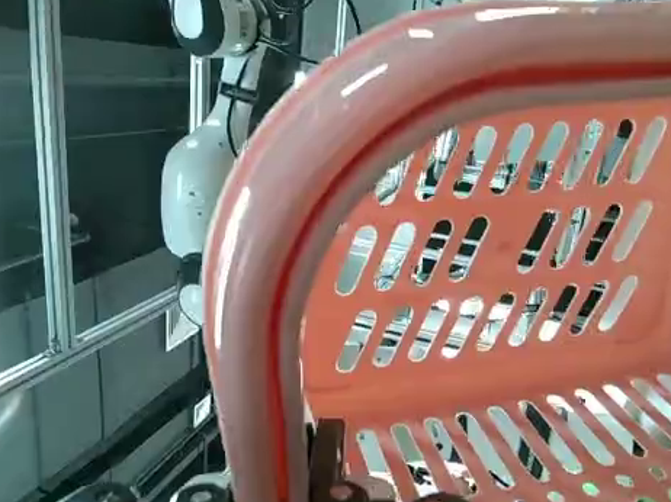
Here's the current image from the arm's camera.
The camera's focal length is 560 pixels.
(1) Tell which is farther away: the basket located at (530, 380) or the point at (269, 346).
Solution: the basket located at (530, 380)
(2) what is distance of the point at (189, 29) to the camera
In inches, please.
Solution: 32.7 inches
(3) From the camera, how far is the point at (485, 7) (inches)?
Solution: 3.3 inches
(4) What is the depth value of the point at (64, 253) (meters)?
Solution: 1.247 meters
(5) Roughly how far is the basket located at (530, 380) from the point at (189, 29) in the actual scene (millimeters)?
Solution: 748 millimeters
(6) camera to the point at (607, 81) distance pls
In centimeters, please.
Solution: 8.1 centimeters
